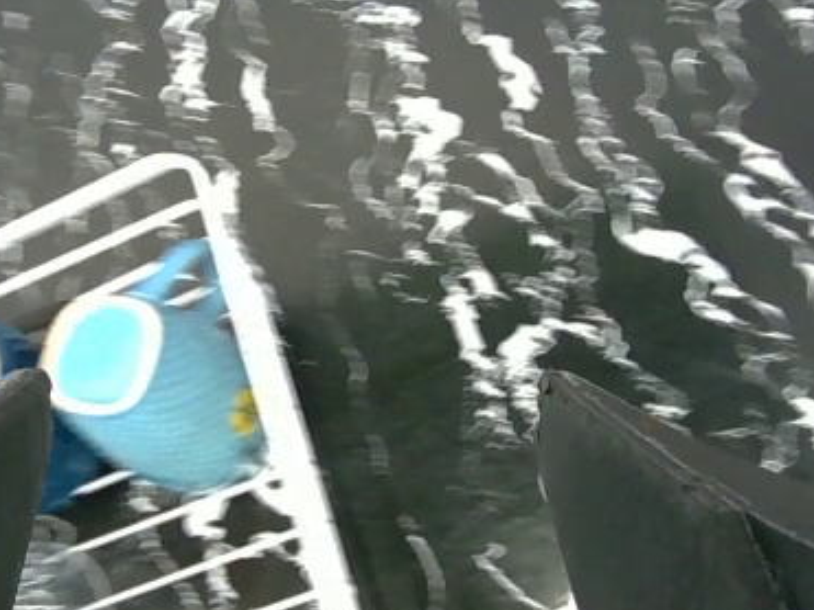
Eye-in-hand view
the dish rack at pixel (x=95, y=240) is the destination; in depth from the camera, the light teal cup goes farther
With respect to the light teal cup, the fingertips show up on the right side of the frame.
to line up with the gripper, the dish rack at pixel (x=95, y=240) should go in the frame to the right.
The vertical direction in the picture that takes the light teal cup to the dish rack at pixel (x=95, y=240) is up.
